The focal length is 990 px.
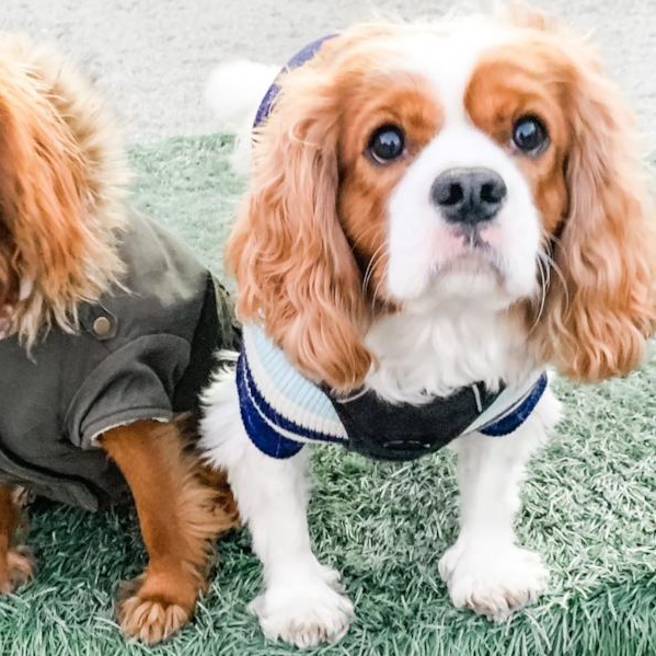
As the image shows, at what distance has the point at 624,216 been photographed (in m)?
0.93

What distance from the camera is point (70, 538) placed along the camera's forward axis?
1.22 m

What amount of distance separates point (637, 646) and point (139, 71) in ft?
9.92

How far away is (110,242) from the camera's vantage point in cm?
101

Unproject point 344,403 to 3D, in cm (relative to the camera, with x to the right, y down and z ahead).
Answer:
(2, 7, 99)

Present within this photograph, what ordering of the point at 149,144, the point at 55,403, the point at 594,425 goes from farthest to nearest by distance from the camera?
1. the point at 149,144
2. the point at 594,425
3. the point at 55,403

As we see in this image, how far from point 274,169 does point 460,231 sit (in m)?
0.21

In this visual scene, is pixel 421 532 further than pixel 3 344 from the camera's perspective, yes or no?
Yes

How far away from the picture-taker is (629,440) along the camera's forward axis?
1366mm

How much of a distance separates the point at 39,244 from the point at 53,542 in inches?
18.5

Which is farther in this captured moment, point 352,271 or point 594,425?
point 594,425

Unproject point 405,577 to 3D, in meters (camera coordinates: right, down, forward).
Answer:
(0.09, 0.28, 1.16)

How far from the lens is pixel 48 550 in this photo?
1199 mm

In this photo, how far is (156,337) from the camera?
1.02 m

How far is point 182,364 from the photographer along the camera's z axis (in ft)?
3.55

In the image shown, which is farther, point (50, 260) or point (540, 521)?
point (540, 521)

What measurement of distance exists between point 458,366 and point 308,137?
0.26 metres

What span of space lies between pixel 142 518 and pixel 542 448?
1.87 ft

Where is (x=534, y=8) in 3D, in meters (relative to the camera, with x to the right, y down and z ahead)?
(0.22, -0.33, 1.03)

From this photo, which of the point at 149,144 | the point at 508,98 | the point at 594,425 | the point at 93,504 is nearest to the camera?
the point at 508,98

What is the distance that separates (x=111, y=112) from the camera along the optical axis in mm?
1020

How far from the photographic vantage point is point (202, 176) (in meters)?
2.31

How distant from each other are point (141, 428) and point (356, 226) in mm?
313
